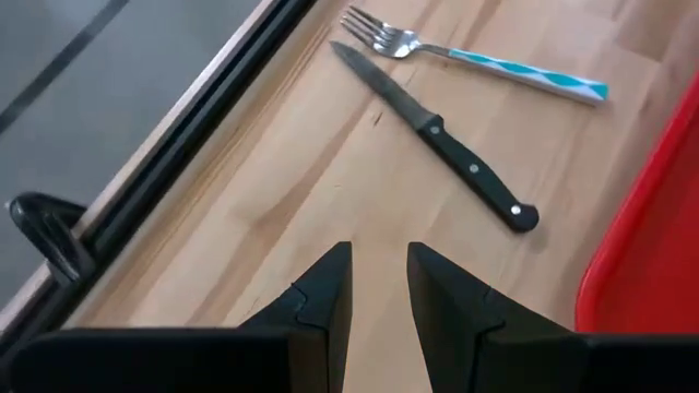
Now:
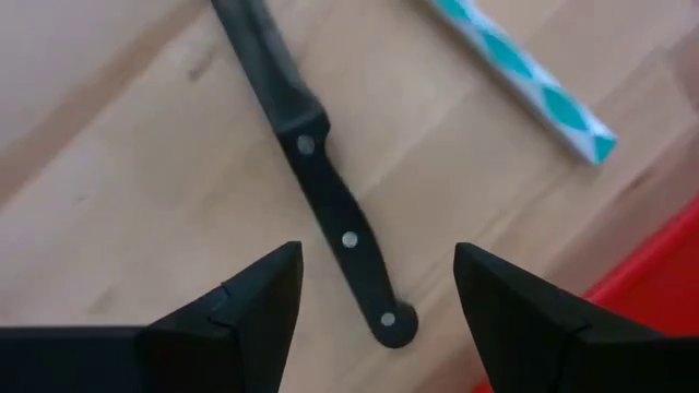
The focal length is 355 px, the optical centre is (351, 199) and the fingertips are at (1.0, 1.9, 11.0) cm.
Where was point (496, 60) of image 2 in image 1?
[513, 72]
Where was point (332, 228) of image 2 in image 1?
[461, 164]
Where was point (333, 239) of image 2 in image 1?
[465, 171]
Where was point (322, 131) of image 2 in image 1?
[440, 121]
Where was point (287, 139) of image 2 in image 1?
[423, 130]
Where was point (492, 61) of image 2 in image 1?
[511, 73]
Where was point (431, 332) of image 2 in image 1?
[554, 225]
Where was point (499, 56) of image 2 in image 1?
[514, 70]
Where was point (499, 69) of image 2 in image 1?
[516, 74]
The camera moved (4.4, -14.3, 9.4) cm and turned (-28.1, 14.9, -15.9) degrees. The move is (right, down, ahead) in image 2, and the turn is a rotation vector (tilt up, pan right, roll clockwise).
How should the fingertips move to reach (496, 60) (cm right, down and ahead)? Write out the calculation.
In image 1: (513, 72)
Lens distortion: small
With the camera's turn undone = (513, 72) rotated by (28.1, -14.9, 15.9) degrees = (504, -100)
Disparity in y = -100 − 60 = -160 px
Pixels from centre = -100 − 199 = -299 px
Depth = (focal length × move down − pixels from centre × move ahead) ÷ disparity = (355 × (-14.3) − (-299) × 9.4) ÷ (-160) = (-5076.5 − (-2810.6)) ÷ (-160) = -2265.9 ÷ (-160) = 14.2 cm
Right of the camera = (x − centre x) × depth ÷ focal length = (496 − 351) × 14.2 ÷ 355 = 5.8 cm
Down from the camera = (y − centre y) × depth ÷ focal length = (60 − 199) × 14.2 ÷ 355 = -5.6 cm
Offset = (right, down, depth) − fingertips = (5.8, -5.6, 14.2) − (1.0, 1.9, 11.0) = (4.8, -7.5, 3.2) cm
Would the fingertips close on that exact spot? no
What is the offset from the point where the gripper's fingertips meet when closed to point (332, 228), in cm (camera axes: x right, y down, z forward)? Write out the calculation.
In image 1: (461, 164)
Lens distortion: small
With the camera's turn undone = (461, 164) rotated by (28.1, -14.9, 15.9) degrees = (407, -4)
Disparity in y = -4 − 228 = -232 px
Pixels from centre = -4 − 199 = -203 px
Depth = (focal length × move down − pixels from centre × move ahead) ÷ disparity = (355 × (-14.3) − (-203) × 9.4) ÷ (-232) = (-5076.5 − (-1908.2)) ÷ (-232) = -3168.3 ÷ (-232) = 13.7 cm
Right of the camera = (x − centre x) × depth ÷ focal length = (332 − 351) × 13.7 ÷ 355 = -0.7 cm
Down from the camera = (y − centre y) × depth ÷ focal length = (228 − 199) × 13.7 ÷ 355 = 1.1 cm
Offset = (right, down, depth) − fingertips = (-0.7, 1.1, 13.7) − (1.0, 1.9, 11.0) = (-1.7, -0.8, 2.7) cm
Would the fingertips close on that exact spot? no
